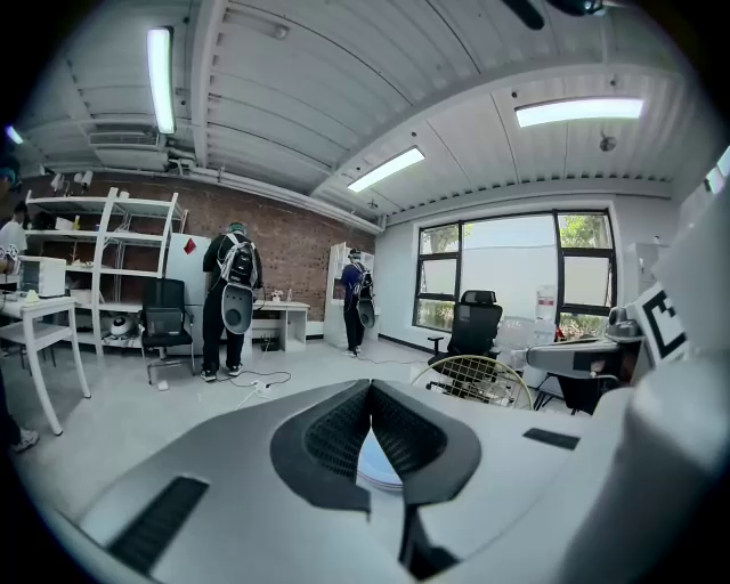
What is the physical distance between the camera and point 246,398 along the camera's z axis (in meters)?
1.155

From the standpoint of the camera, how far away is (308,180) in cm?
252.7

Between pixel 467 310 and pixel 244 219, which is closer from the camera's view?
pixel 467 310

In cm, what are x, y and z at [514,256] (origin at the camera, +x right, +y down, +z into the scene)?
(236.9, -63.5, 225.2)

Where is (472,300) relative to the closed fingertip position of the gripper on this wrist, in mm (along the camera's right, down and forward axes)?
(1085, 1, 1529)

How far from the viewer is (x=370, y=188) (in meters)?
2.725

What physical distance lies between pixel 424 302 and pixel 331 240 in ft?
7.514

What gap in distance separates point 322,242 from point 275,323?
5.686 ft

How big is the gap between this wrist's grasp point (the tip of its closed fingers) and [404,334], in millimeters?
3463

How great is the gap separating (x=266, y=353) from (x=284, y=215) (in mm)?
2293

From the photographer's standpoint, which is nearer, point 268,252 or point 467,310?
point 467,310

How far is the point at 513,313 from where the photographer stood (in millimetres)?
2241

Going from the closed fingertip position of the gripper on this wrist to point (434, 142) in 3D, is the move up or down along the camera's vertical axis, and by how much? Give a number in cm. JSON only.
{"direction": "up", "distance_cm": 184.4}

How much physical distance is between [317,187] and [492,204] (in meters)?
2.850

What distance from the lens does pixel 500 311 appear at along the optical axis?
139.8 cm

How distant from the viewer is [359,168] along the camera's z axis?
2.203m

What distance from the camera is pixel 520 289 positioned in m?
2.185

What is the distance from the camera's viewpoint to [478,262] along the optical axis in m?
2.697

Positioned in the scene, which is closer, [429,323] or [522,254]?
[522,254]

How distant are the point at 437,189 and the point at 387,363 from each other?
2898 millimetres

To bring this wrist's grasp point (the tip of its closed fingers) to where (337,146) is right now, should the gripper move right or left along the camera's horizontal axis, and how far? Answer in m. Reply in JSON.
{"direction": "left", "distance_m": 0.397}

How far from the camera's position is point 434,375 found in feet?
6.558

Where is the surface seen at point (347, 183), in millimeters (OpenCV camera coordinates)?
(-344, -1891, 2592)

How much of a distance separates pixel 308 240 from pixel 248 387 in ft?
8.405

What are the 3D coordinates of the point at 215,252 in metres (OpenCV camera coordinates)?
(-1.365, -0.383, 1.223)

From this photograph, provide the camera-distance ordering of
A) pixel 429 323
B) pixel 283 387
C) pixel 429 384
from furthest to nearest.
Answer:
pixel 429 323 → pixel 429 384 → pixel 283 387

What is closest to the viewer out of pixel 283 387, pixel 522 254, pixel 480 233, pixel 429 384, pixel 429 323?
pixel 283 387
